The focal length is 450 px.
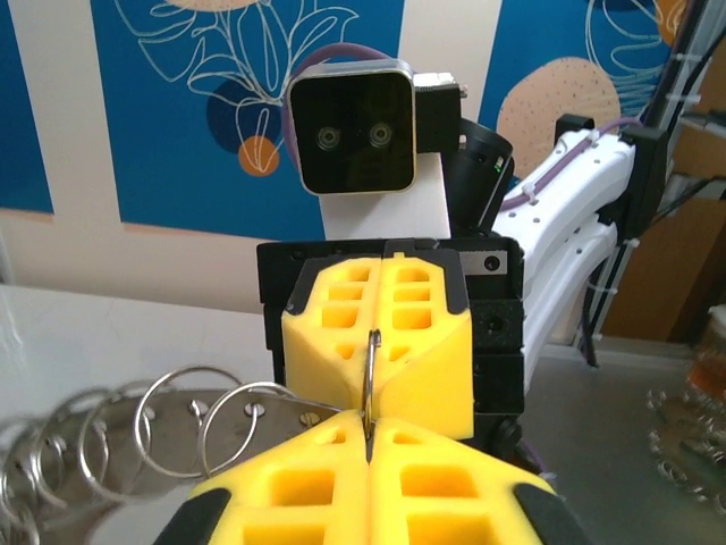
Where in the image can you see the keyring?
(126, 455)

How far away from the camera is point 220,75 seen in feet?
2.037

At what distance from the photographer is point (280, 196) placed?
693 millimetres

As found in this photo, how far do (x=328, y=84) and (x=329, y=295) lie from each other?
68 mm

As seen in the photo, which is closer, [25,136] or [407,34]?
[407,34]

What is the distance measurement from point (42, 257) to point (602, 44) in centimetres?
92.9

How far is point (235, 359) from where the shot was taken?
0.644 meters

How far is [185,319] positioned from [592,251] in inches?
23.38

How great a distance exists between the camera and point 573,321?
2.471 feet

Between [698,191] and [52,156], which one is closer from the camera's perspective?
[698,191]

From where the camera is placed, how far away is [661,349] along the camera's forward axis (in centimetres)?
77.5

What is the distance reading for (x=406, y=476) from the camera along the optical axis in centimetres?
7.1

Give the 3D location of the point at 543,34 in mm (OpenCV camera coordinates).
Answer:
(236, -310, 578)

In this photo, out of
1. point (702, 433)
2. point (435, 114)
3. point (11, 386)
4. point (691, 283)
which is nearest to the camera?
point (435, 114)

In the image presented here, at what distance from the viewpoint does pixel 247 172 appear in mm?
678

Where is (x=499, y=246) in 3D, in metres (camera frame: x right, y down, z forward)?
(0.052, -0.010, 0.171)

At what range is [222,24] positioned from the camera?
1.943 ft

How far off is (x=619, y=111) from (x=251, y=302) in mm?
638
